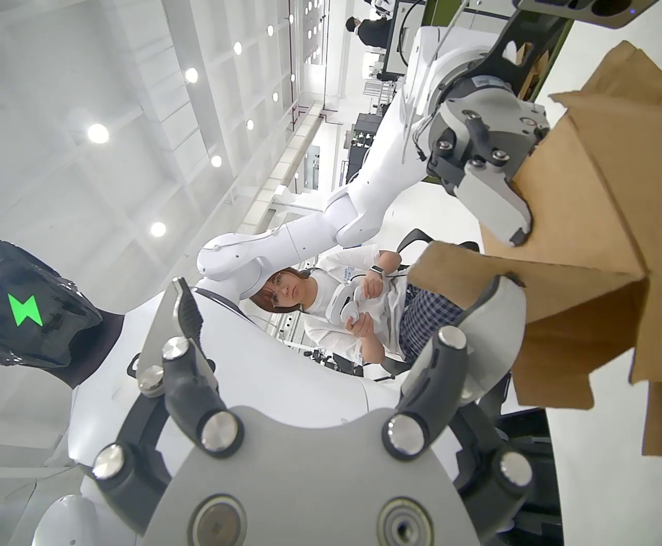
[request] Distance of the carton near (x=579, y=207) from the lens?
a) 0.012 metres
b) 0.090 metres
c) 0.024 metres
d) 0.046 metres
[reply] b
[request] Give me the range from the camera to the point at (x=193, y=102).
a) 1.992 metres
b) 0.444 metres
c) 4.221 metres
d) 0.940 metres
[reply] c
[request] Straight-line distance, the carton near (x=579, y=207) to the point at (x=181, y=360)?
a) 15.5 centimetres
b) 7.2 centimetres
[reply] a
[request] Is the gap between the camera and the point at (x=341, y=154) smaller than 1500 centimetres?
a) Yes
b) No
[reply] a
